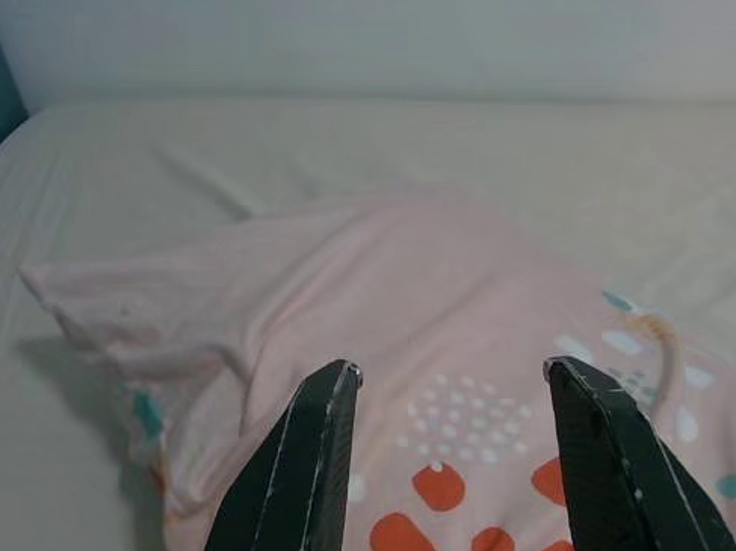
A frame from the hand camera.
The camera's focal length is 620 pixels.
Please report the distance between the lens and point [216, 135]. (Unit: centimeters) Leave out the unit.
81.2

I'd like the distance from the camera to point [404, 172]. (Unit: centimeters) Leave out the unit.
75.4

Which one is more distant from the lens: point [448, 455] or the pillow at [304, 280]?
pillow at [304, 280]

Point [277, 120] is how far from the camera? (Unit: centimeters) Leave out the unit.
83.8

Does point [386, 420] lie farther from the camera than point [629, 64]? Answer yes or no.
no

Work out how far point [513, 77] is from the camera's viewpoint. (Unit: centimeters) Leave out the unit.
89.2

